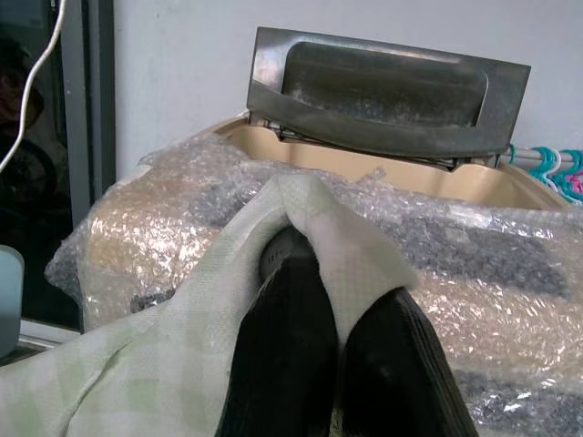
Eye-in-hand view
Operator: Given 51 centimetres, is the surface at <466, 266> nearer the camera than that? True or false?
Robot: true
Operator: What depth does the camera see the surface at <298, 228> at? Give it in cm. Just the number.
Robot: 8.1
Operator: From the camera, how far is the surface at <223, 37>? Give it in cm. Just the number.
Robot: 74.7
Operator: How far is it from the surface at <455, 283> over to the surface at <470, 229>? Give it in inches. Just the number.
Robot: 2.6
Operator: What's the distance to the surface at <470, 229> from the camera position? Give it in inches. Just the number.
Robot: 13.1
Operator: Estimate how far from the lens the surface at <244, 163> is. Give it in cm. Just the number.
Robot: 36.5
